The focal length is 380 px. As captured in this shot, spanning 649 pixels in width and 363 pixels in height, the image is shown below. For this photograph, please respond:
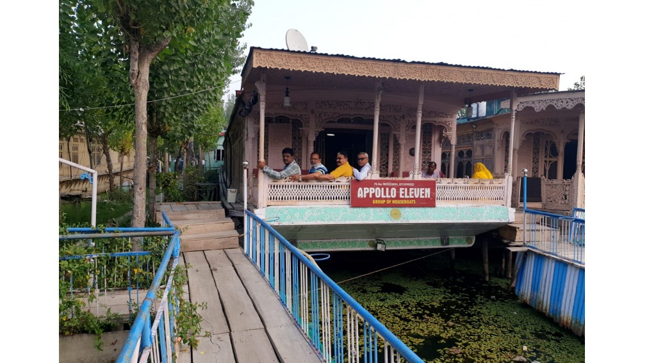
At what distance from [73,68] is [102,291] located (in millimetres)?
6108

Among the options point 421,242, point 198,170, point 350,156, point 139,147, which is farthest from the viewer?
point 198,170

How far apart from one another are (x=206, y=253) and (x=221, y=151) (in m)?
33.7

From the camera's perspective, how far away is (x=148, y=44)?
19.4 ft

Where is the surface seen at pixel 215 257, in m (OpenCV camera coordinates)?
(-1.99, 1.38, 6.97)

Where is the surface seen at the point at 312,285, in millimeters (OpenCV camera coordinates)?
(-127, 1081, 3979)

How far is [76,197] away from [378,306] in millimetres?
11888

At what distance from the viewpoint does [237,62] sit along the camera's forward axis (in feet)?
101

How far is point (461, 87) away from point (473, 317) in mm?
5897

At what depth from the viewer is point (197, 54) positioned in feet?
29.4

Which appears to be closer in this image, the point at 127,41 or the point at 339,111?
the point at 127,41

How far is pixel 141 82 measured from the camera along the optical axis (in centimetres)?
593

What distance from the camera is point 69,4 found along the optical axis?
7291 millimetres

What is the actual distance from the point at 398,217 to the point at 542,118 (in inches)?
326

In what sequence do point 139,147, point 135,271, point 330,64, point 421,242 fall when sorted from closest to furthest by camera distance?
1. point 135,271
2. point 139,147
3. point 330,64
4. point 421,242

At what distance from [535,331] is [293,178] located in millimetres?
5868

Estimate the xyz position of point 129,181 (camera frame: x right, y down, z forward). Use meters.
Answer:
(-15.26, 0.00, 29.85)

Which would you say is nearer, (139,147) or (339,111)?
(139,147)

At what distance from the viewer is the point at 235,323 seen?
4.27 metres

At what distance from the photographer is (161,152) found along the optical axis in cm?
2556

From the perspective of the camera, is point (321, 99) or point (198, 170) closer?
point (321, 99)

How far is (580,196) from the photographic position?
11736mm

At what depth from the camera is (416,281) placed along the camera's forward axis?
10.3m
